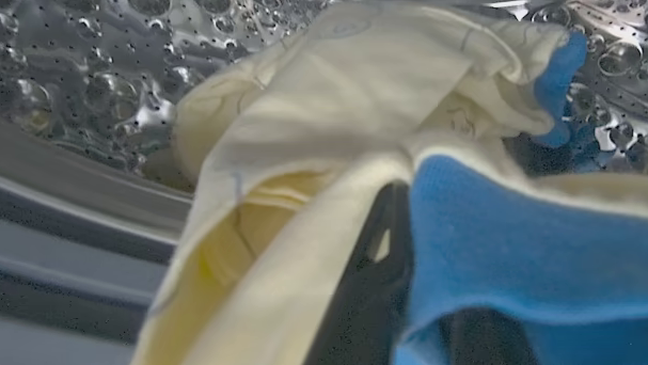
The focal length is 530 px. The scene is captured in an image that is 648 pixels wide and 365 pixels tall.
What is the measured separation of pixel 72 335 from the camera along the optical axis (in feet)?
0.660

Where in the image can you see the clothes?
[367, 101]

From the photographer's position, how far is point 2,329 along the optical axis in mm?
192

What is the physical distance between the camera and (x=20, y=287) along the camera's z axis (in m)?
0.202

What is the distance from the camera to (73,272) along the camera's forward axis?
0.210m

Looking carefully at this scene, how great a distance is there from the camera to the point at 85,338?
7.99 inches

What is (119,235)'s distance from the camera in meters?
0.226

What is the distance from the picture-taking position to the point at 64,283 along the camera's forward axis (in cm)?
20.8

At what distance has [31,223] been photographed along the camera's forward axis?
0.696 feet
